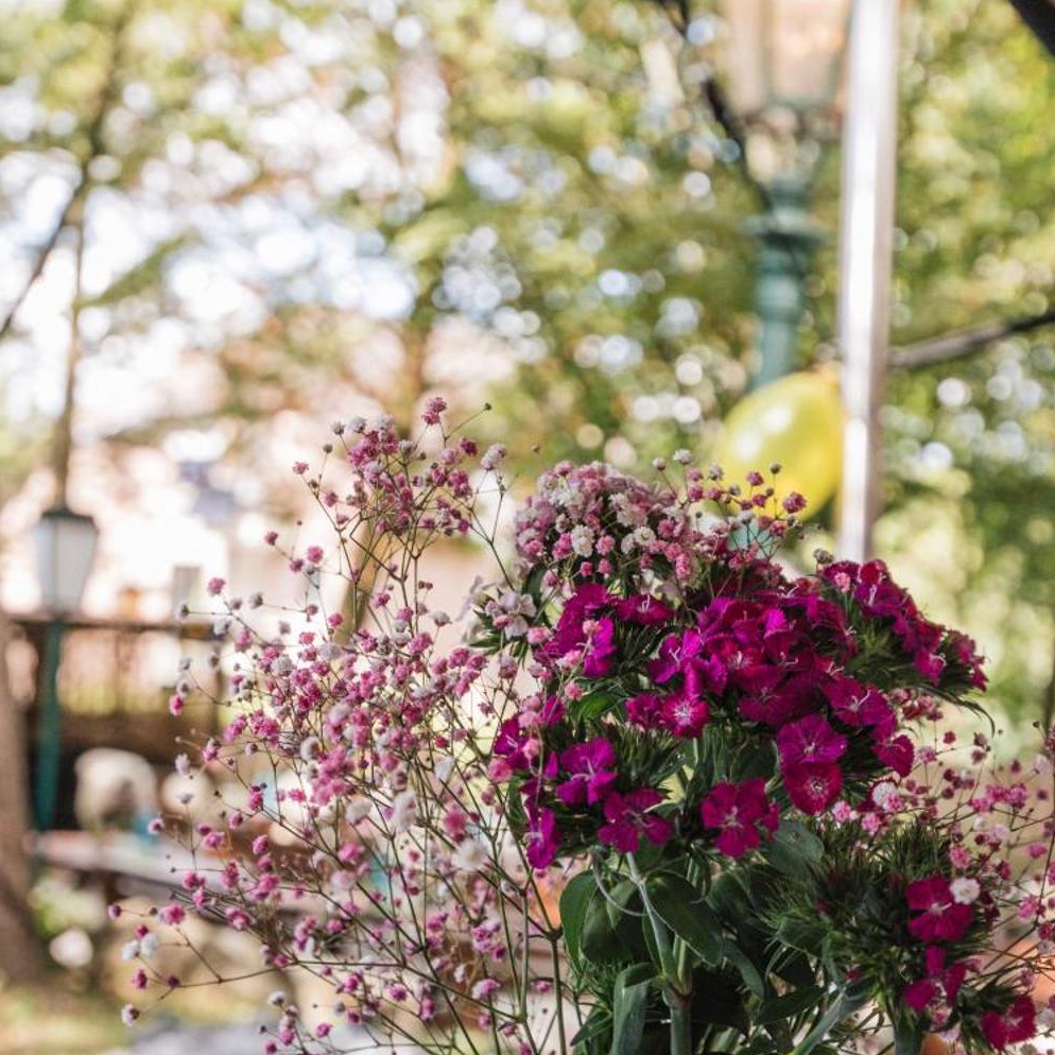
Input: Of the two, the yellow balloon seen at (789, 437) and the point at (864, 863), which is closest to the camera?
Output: point at (864, 863)
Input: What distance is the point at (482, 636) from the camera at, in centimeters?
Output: 132
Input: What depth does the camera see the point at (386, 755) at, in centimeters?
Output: 133
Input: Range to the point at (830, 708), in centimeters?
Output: 125
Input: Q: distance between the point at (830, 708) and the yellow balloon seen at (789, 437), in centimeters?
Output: 261
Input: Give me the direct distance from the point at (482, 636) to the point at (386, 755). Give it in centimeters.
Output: 7
